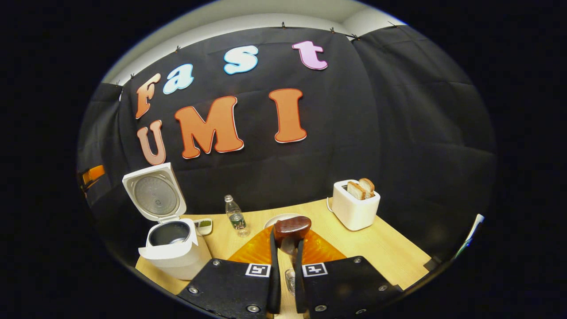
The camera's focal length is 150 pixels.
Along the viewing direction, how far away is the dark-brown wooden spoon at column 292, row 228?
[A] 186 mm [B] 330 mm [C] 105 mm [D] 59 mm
[C]
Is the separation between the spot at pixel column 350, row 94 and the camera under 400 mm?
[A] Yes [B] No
[B]
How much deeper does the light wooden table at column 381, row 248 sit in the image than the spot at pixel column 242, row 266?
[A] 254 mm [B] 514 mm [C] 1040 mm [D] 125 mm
[A]
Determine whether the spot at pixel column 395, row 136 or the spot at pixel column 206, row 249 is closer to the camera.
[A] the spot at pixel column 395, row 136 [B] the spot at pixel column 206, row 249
[B]
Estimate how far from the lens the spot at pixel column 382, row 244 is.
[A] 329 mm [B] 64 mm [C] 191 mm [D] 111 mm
[A]
